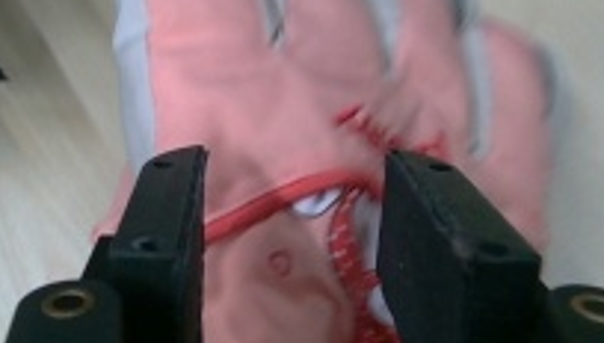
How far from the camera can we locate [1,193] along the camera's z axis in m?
0.215

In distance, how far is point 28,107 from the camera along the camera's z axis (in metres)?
0.225

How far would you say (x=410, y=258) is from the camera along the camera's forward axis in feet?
0.286

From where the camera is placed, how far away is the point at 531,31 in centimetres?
22.4

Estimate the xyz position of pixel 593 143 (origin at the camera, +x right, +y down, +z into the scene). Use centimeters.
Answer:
(8.9, -0.9, 20.9)

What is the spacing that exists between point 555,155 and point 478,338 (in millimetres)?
151

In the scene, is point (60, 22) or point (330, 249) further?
point (60, 22)

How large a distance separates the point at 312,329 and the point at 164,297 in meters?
0.059

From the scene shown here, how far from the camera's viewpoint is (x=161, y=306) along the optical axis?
69 millimetres

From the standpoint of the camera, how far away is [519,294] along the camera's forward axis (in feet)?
0.230

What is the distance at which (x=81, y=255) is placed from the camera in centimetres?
20.5

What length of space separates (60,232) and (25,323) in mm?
157

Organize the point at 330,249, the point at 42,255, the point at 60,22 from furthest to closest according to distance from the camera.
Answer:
the point at 60,22 > the point at 42,255 > the point at 330,249

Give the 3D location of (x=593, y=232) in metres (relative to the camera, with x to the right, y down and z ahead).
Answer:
(0.085, 0.018, 0.200)

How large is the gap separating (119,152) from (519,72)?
5.14 inches

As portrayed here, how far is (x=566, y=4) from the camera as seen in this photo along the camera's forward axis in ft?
0.743

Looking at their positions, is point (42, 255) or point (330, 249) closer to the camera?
point (330, 249)

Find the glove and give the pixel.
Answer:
(300, 93)
